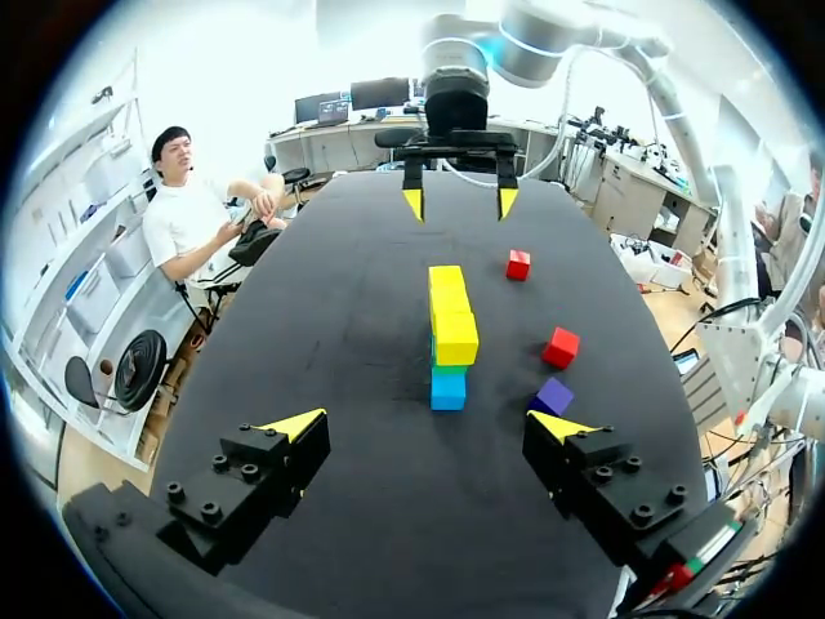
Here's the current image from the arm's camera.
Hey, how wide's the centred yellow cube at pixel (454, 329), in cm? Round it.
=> about 3 centimeters
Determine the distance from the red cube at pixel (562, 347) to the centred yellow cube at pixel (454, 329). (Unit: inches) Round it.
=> about 6 inches
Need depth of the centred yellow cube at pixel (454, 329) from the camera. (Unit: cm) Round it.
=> about 20 centimeters
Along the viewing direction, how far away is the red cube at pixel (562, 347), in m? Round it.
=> about 0.26 meters
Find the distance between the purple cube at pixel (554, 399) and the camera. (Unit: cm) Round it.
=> about 22 centimeters
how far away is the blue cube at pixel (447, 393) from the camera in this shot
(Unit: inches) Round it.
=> about 9 inches
